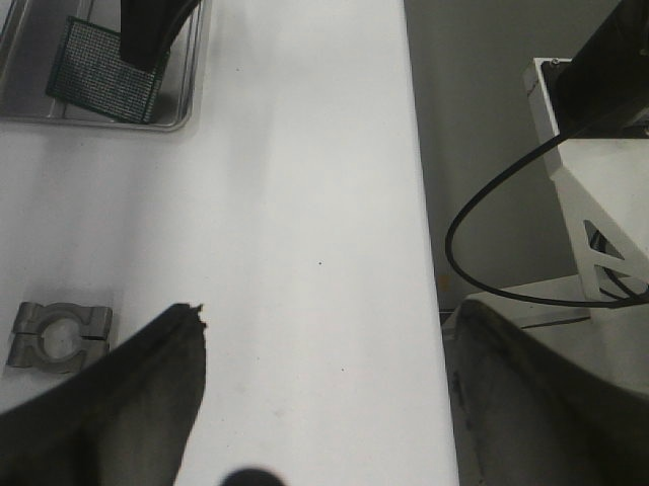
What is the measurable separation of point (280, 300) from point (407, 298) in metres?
0.087

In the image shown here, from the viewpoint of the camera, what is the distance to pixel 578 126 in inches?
15.10

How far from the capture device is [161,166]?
0.358 metres

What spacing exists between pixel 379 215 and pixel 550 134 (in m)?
0.163

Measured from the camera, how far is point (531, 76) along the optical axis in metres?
0.435

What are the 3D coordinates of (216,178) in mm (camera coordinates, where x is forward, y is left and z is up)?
(360, 79, 30)

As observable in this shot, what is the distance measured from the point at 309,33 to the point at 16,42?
0.227m

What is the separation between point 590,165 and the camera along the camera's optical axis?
40.0 cm

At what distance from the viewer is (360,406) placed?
0.311 meters

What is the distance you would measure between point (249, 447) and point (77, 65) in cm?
29.8

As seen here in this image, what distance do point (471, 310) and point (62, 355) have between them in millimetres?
272

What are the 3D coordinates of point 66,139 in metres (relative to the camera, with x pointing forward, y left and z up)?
(0.356, 0.184, 0.058)

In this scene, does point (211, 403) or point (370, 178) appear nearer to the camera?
point (211, 403)

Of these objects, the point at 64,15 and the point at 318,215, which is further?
the point at 64,15

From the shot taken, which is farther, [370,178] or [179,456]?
[370,178]

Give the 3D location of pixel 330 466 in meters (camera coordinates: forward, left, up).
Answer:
(0.296, -0.003, -0.145)

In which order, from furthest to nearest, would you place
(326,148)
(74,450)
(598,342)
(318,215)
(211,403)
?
1. (598,342)
2. (326,148)
3. (318,215)
4. (211,403)
5. (74,450)

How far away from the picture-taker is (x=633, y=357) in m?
0.519

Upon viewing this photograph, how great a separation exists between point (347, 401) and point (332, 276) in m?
0.081

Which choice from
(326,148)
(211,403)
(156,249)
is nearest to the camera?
(211,403)

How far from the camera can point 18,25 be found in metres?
0.385

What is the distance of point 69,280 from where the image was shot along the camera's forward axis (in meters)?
0.317

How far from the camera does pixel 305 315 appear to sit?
1.079 feet
